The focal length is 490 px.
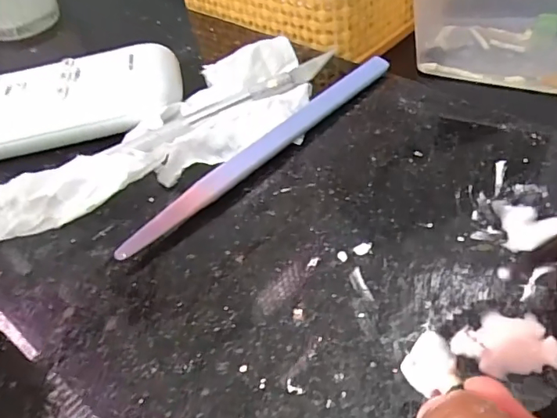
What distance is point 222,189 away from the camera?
173 millimetres

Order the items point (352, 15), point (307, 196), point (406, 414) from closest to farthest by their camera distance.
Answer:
point (406, 414)
point (307, 196)
point (352, 15)

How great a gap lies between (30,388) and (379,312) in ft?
0.31

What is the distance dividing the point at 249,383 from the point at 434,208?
3.17 inches

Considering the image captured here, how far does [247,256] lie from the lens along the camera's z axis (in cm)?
15.4

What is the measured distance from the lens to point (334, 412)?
11.7 centimetres

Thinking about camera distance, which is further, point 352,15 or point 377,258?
point 352,15

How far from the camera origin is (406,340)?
0.13m

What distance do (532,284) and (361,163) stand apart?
7.0 cm

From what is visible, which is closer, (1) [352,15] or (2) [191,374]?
(2) [191,374]

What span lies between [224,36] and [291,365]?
22.2 cm

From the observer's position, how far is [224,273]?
15.1 cm

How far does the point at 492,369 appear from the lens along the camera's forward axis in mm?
119

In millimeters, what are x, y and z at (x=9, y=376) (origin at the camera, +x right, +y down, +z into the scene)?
(-73, 45, 134)

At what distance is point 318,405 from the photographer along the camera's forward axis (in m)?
0.12

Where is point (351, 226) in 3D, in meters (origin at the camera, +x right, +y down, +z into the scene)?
(0.023, 0.006, 0.158)

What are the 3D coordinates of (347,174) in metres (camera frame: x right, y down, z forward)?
(0.025, -0.012, 0.176)

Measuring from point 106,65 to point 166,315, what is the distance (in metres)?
0.12

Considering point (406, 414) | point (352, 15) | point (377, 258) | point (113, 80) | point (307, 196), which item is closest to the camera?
point (406, 414)

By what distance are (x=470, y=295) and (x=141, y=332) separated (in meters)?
0.09

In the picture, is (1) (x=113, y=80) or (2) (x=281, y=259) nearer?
(2) (x=281, y=259)

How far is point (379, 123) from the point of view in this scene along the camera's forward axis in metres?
0.20

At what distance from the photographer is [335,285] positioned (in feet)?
0.47
